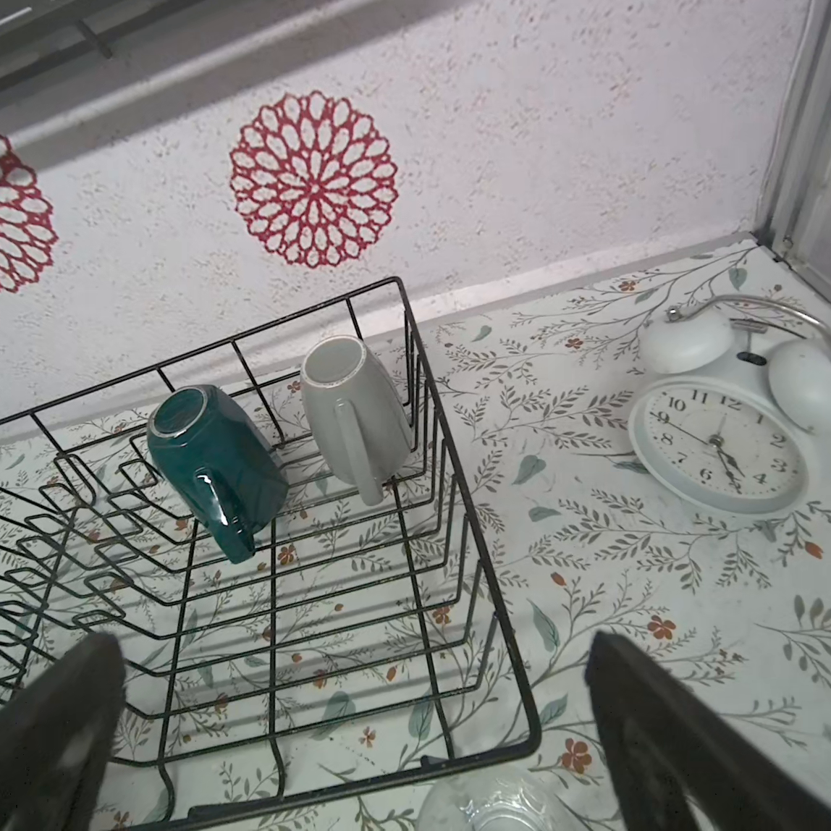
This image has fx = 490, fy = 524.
If I flick the teal mug near (217, 465) sideways toward whichever left-or-right border of the image is farthest, does it go left or right?
Answer: Right
In a horizontally flipped copy of this photo, is the teal mug near (217, 465) to the left or right of the grey mug near (355, 415)?
Answer: Right
In the camera image, the grey mug near (355, 415) is absent from which side of the white alarm clock near (722, 442): left or right?
Answer: Right
What sign is the white alarm clock near (722, 442)'s horizontal offset from centre if rightward counts as positive, positive or negative?
Answer: Positive
